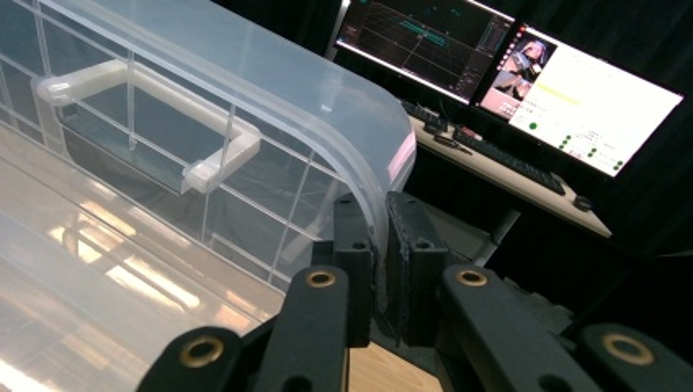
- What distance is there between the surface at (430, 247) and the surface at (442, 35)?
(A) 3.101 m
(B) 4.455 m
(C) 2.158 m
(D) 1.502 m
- (D)
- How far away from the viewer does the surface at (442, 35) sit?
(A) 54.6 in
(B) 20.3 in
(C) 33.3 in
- (A)
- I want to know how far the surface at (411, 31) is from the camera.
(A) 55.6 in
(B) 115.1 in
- (A)
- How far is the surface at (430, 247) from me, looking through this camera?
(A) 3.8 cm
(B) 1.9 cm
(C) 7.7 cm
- (C)
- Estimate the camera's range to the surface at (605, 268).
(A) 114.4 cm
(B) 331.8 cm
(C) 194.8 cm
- (C)
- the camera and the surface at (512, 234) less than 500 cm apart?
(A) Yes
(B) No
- (A)
